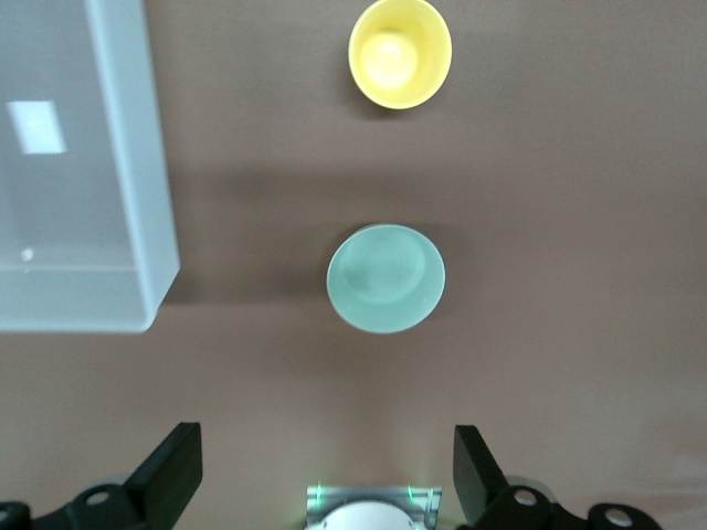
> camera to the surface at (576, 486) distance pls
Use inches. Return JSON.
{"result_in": 25.4}
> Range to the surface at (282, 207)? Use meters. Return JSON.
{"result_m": 0.441}
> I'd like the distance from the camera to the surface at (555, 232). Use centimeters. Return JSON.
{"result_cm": 46.5}
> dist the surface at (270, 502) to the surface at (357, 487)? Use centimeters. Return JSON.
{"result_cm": 13.2}
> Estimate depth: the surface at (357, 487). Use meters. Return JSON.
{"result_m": 0.622}
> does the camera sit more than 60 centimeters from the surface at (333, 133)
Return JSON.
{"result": false}
